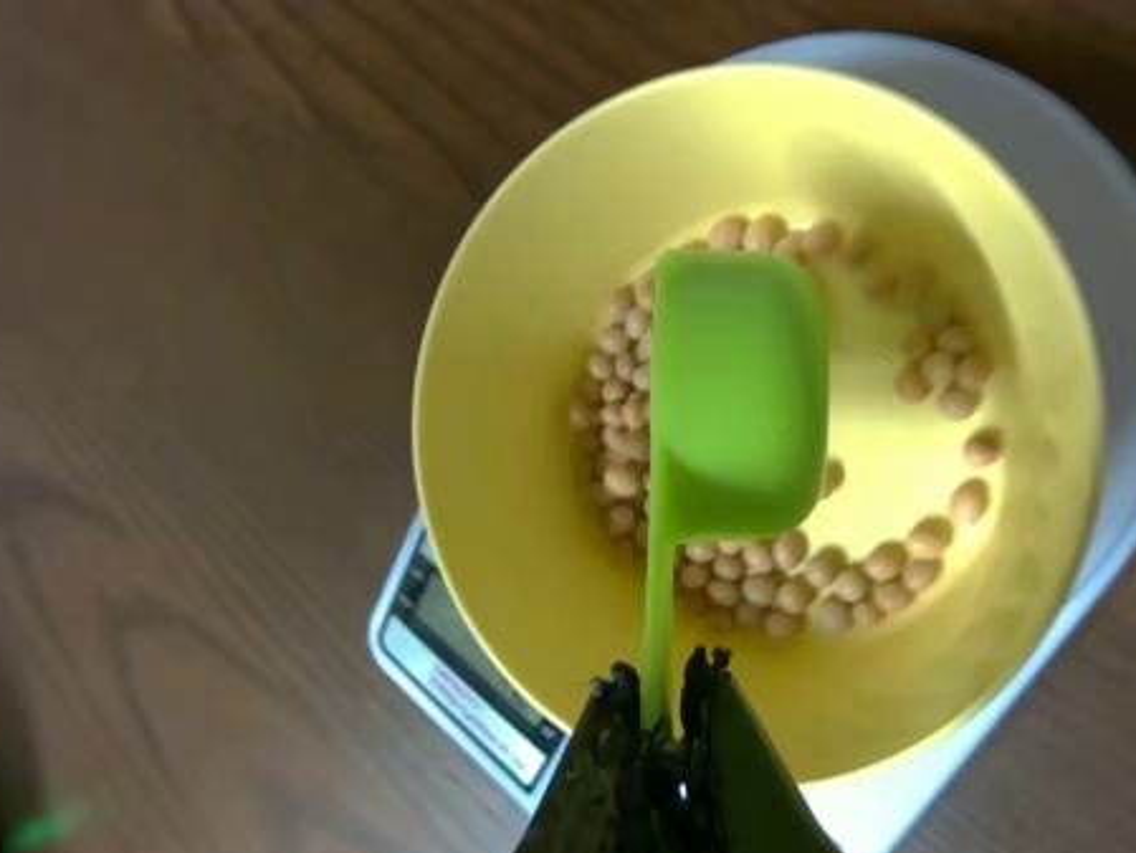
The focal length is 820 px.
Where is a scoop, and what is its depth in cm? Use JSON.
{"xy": [742, 345], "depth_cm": 10.9}
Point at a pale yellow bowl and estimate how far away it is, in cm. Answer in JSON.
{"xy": [788, 140], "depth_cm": 14.4}
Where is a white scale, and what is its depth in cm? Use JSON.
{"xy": [1058, 155], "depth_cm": 15.3}
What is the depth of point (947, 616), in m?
0.147
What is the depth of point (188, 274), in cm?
30.6
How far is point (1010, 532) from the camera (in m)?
0.143
